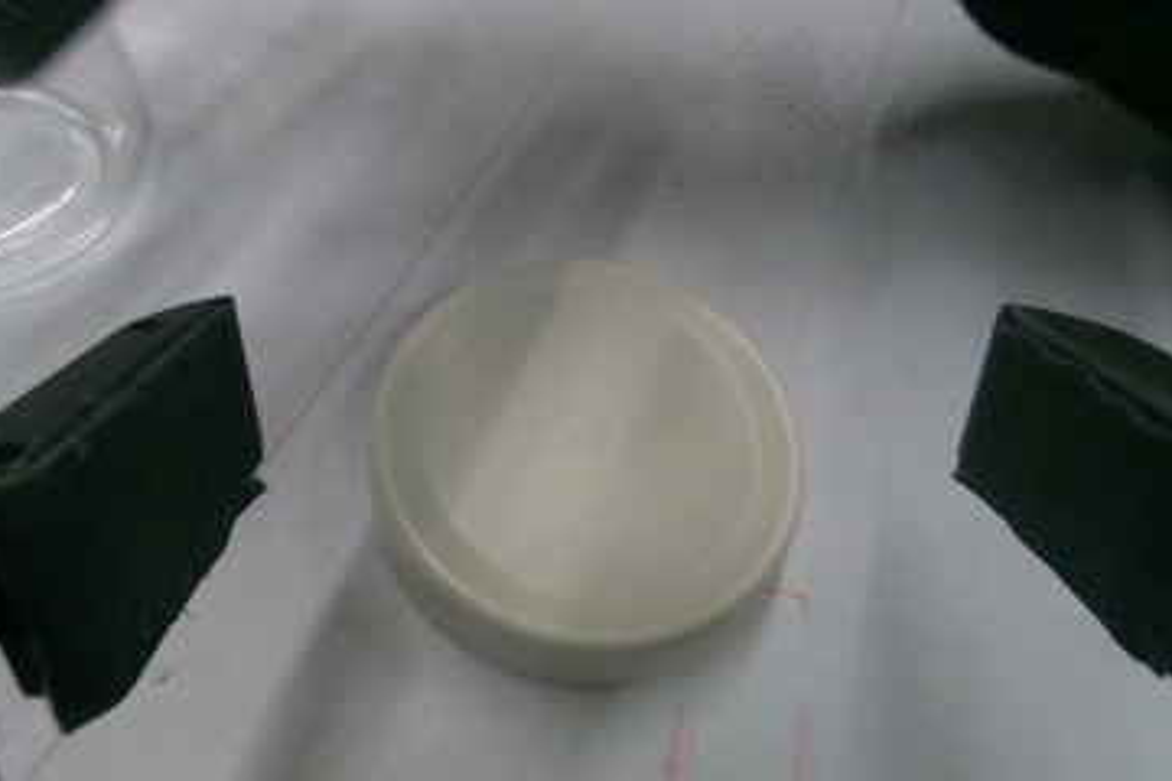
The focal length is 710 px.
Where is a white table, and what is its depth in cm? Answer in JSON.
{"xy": [916, 196], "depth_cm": 20.9}
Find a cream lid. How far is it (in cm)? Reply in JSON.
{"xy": [584, 466], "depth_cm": 12.7}
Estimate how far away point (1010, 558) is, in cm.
15.2
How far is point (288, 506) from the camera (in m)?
0.14
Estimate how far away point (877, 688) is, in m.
0.13
